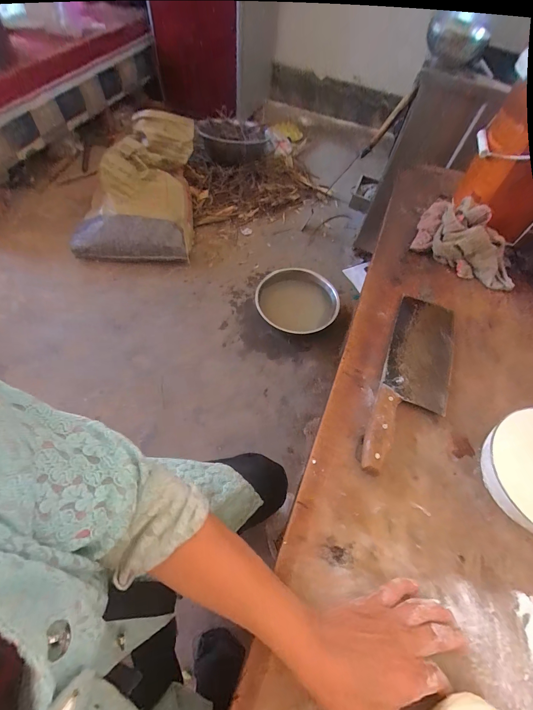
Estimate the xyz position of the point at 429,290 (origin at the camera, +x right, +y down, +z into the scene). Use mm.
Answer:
(284, -112, 534)

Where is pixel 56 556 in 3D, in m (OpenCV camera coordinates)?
(-0.146, 0.139, 0.213)

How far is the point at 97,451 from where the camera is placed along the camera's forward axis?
0.25 meters

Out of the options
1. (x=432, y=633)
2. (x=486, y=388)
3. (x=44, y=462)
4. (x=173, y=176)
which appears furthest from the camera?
(x=173, y=176)

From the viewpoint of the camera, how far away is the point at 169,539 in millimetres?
273

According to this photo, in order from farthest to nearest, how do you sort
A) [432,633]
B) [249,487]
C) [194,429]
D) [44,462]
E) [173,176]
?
[173,176] > [194,429] > [249,487] > [432,633] > [44,462]

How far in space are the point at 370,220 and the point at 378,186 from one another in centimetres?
13.2

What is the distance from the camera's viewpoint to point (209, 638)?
70.5 cm

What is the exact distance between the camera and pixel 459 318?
0.50m

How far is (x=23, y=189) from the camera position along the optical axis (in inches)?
62.23

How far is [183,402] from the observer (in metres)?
1.05

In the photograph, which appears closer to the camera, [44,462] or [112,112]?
[44,462]

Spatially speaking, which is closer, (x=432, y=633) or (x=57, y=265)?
(x=432, y=633)

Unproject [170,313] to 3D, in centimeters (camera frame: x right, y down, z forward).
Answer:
(-36.4, -15.7, 116.9)

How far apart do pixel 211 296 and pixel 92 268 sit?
0.55 metres

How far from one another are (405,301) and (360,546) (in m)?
0.38

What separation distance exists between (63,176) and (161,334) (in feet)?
3.44

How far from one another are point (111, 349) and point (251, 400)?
1.789 feet

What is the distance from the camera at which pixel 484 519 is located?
1.196 feet

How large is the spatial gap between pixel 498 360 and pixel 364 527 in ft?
1.08

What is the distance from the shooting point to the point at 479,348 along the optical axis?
1.569 feet

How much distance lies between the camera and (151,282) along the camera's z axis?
1.25 m
